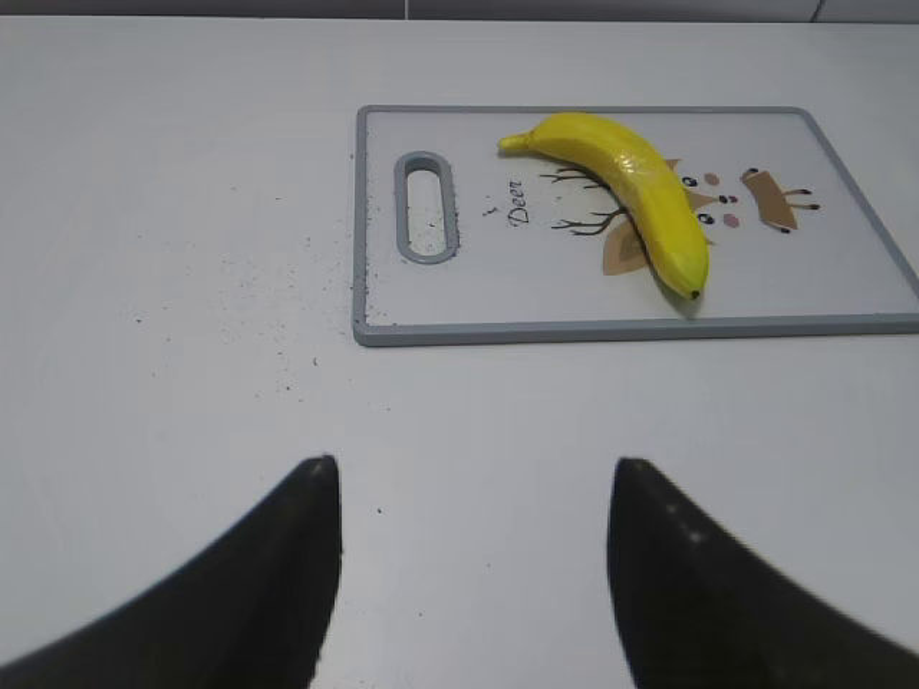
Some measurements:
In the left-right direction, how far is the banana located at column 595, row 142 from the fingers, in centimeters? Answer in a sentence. Seen from the wrist camera, the banana located at column 595, row 142 is offset from the fingertips by 8.5 centimeters right.
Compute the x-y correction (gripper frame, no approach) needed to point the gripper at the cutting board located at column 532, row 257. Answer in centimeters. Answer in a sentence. To line the gripper up with the cutting board located at column 532, row 257 in its own frame, it should move 4.0 centimeters right and 4.6 centimeters down.
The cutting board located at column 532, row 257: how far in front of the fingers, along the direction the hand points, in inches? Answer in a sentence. For the fingertips to be even with the cutting board located at column 532, row 257, the arm must advance 13.3 inches.
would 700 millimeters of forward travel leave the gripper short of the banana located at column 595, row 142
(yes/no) no
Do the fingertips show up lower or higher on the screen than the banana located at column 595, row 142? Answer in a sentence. In the image, the fingertips appear lower than the banana located at column 595, row 142.
